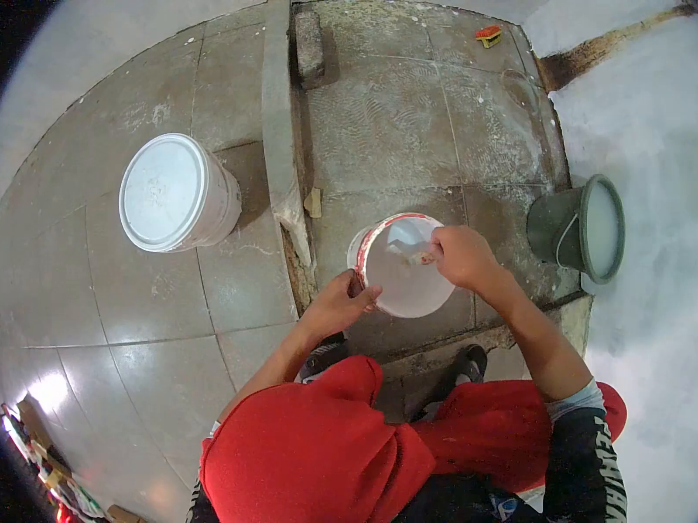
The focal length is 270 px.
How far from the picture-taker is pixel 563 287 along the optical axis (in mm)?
704

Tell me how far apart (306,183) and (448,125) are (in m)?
0.408

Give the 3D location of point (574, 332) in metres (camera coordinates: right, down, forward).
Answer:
(0.771, 0.251, 0.658)

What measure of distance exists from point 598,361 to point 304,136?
1.184m

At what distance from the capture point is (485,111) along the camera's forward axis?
0.623m

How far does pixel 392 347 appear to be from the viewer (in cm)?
62.7

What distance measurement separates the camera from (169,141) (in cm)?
31.5

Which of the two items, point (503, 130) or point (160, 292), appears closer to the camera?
point (160, 292)

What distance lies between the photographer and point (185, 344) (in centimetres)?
52.9

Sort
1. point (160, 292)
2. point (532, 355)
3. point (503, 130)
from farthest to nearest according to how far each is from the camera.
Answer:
point (503, 130) > point (160, 292) > point (532, 355)

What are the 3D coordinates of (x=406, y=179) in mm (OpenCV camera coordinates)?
(134, -197, 613)

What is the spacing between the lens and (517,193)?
661 mm

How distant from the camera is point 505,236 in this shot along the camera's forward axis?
663 mm

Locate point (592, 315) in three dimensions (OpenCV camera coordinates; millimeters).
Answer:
(853, 193, 637)

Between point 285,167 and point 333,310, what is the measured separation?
292 mm

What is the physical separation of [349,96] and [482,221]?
1.557 feet

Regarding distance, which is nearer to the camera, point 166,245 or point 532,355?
point 532,355

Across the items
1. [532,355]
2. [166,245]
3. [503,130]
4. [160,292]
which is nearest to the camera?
[532,355]

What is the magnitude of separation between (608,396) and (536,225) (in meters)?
0.581

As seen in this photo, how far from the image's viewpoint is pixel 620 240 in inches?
18.69

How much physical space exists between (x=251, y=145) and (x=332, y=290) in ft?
1.213

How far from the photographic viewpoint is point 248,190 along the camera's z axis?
1.715ft
